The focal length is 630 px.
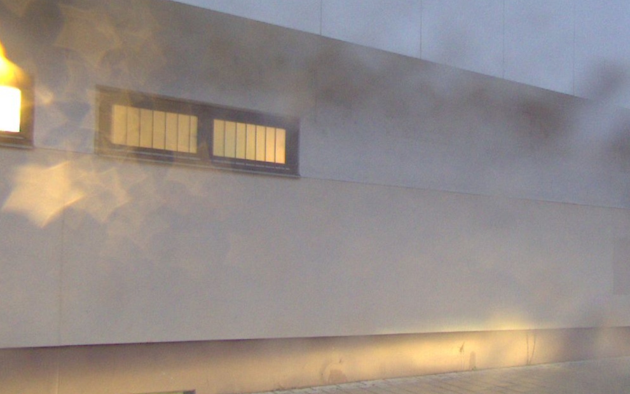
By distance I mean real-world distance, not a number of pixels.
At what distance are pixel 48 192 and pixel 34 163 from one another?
0.30 meters

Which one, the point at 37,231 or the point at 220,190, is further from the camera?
the point at 220,190

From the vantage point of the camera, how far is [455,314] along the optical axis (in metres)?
8.38

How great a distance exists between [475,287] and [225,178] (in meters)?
3.75

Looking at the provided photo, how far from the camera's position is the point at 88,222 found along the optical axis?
6641mm

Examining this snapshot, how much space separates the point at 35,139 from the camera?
6545 millimetres

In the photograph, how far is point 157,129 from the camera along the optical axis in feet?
23.4

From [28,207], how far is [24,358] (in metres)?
1.38

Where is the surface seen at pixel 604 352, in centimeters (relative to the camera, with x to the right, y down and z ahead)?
(465, 238, 938)

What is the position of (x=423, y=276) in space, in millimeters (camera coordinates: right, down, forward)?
(1449, 1021, 8184)

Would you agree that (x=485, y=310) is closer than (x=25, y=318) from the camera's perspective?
No

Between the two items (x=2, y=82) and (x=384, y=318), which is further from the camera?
(x=384, y=318)

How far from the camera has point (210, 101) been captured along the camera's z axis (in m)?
7.33

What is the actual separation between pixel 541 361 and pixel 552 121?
139 inches

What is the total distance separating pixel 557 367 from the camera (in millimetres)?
8880

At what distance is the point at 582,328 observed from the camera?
9330 millimetres

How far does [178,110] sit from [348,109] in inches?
80.4

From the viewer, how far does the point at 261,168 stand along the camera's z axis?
744 centimetres

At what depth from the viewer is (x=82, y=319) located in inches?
256

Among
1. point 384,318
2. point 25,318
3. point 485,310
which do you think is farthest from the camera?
point 485,310

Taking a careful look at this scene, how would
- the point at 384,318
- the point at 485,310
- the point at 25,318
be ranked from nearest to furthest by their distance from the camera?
the point at 25,318 < the point at 384,318 < the point at 485,310

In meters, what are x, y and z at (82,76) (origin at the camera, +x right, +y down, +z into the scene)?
(-2.28, -1.12, 6.77)

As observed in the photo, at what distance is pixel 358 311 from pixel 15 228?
3.77m
